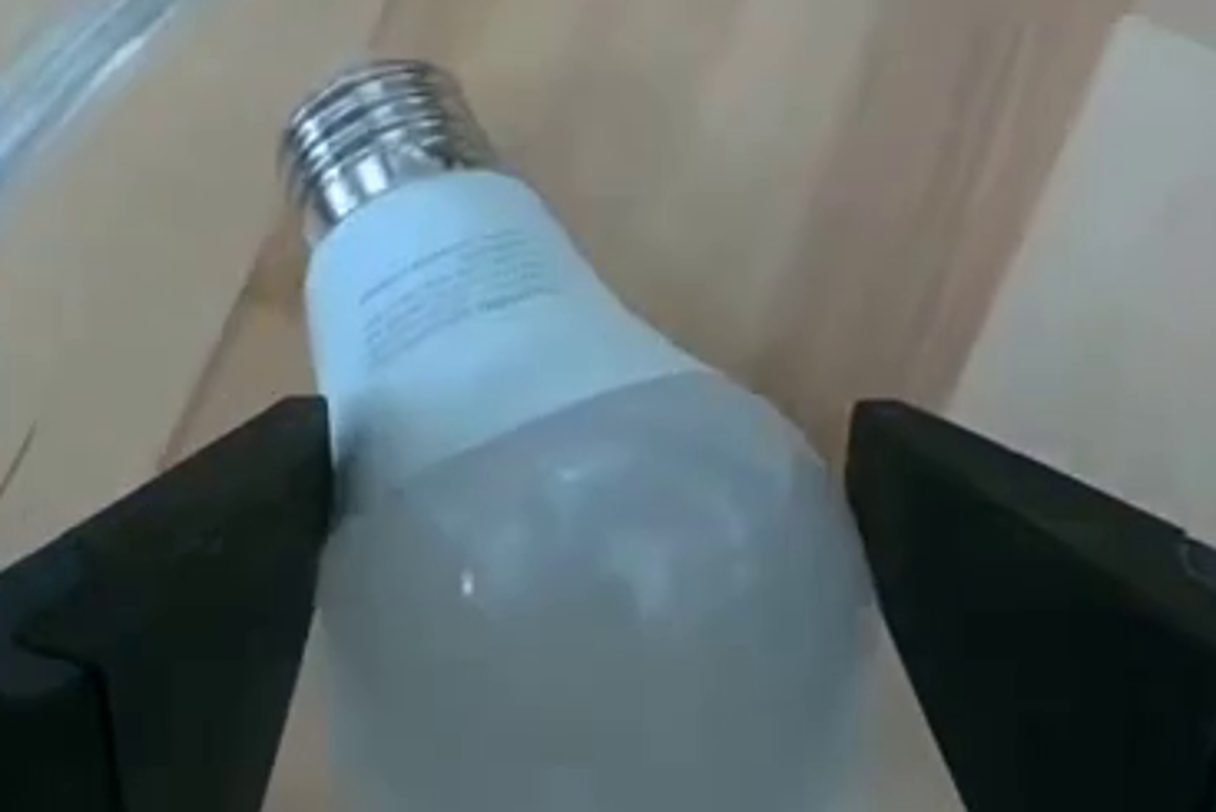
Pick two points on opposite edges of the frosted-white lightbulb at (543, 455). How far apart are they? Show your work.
Real size: about 4.4 cm
Edges: (337, 472), (803, 435)
Size in the image = sqrt((803 - 337)^2 + (472 - 435)^2) = 467 px
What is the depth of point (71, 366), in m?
0.13
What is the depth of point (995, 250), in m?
0.13
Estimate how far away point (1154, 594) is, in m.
0.07
